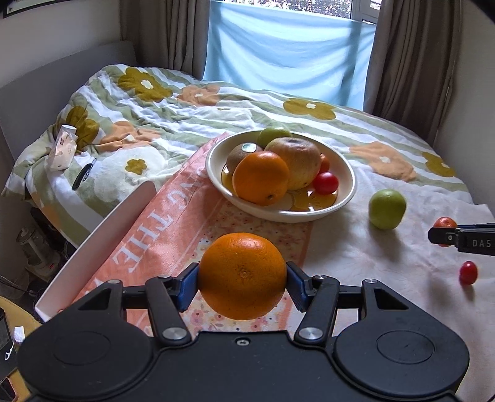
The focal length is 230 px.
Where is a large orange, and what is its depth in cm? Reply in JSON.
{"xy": [243, 271], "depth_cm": 11.9}
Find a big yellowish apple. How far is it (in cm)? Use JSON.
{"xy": [299, 154], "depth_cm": 25.0}
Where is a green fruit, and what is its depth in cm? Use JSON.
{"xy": [387, 204], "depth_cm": 23.7}
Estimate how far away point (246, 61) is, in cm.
133.1
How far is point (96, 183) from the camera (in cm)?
58.3
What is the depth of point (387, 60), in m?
0.970
